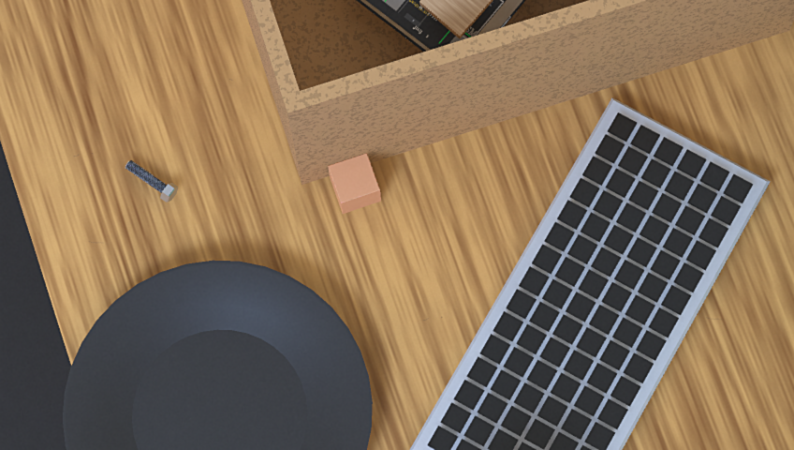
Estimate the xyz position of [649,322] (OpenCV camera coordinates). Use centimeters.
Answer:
(18.0, 7.0, 173.3)

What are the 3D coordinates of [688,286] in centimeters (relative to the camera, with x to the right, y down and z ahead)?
(20.9, 4.4, 173.6)

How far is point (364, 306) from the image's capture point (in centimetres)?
175.4

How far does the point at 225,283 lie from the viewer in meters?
1.743

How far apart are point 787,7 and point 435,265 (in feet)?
1.032

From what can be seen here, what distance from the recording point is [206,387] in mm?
1736

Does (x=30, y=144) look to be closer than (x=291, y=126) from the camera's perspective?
No

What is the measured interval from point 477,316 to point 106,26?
1.162 feet

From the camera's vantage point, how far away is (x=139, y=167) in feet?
5.826

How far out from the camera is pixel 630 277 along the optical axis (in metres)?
1.738

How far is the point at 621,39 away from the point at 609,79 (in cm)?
8.2

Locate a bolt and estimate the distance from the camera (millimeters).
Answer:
(153, 181), 1772 millimeters

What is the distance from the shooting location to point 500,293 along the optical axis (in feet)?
5.714

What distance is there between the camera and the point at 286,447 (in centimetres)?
172.4

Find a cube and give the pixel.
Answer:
(354, 183)

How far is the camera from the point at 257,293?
174.2 cm

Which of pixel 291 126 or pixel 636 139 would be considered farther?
pixel 636 139

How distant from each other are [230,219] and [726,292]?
0.363 metres
